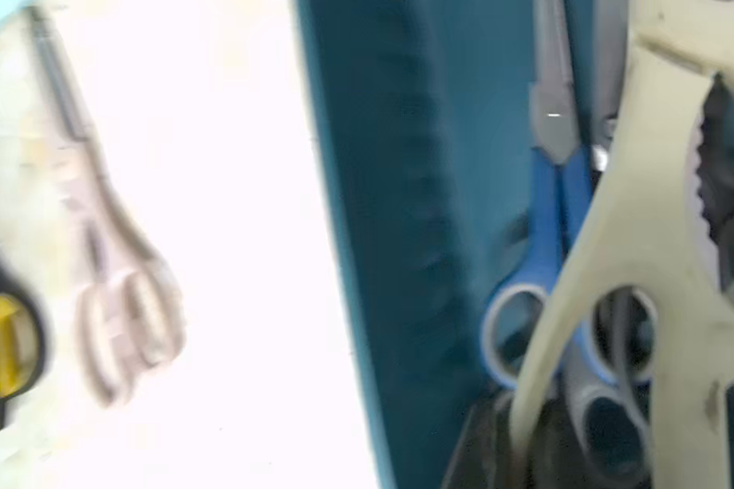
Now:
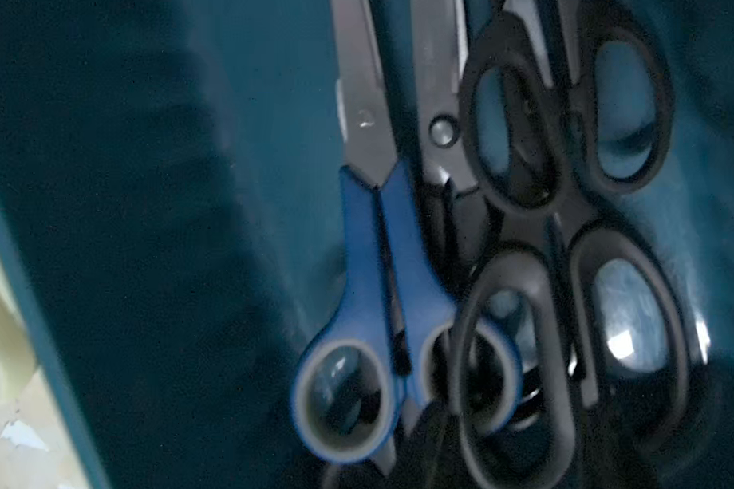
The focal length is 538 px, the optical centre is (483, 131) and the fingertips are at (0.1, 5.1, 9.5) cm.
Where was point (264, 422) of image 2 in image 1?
[451, 353]
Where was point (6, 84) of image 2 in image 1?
[332, 59]
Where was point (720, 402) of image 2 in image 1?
out of view
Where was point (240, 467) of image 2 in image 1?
[436, 383]
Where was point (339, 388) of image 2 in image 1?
[516, 332]
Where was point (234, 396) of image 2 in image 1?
[434, 322]
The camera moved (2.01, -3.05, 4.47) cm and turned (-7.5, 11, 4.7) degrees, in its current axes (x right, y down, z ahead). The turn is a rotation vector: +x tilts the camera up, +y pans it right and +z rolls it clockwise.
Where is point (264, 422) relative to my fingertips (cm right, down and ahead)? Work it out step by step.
In image 1: (451, 353)
Lens distortion: small
Without the rotation = (451, 353) rotated by (7.5, -11, -4.7) degrees = (364, 285)
Shift in y = 285 - 422 = -137 px
Pixels from centre = 285 - 131 = 154 px
Depth = (focal length × move down - pixels from centre × move ahead) / shift = (538 × (-3.05) - 154 × 4.47) / (-137) = (-1640.9 - 688.38) / (-137) = -2329.28 / (-137) = 17.0 cm
Right of the camera ≈ -7.0 cm
Down from the camera ≈ 8.6 cm
From the fingertips = (right, down, depth) - fingertips = (-7.0, 8.6, 17.0) - (0.1, 5.1, 9.5) = (-7.1, 3.5, 7.5) cm
Is that point where the fingertips would close? no
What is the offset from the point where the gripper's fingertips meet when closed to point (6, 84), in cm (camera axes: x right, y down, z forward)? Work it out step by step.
In image 1: (332, 59)
Lens distortion: small
Without the rotation = (332, 59) rotated by (7.5, -11, -4.7) degrees = (197, -5)
Shift in x = 197 - 6 = 191 px
Pixels from centre = 197 - 483 = -286 px
Depth = (focal length × move right - pixels from centre × move ahead) / shift = (538 × 2.01 - (-286) × 4.47) / 191 = (1081.38 - (-1278.42)) / 191 = 2359.8 / 191 = 12.4 cm
Right of the camera = (x - centre x) × depth / focal length = (6 - 483) × 12.4 / 538 = -11.0 cm
Down from the camera = (y - centre y) × depth / focal length = (84 - 131) × 12.4 / 538 = -1.1 cm
From the fingertips = (right, down, depth) - fingertips = (-11.0, -1.1, 12.4) - (0.1, 5.1, 9.5) = (-11.1, -6.2, 2.9) cm
Is that point where the fingertips would close? no
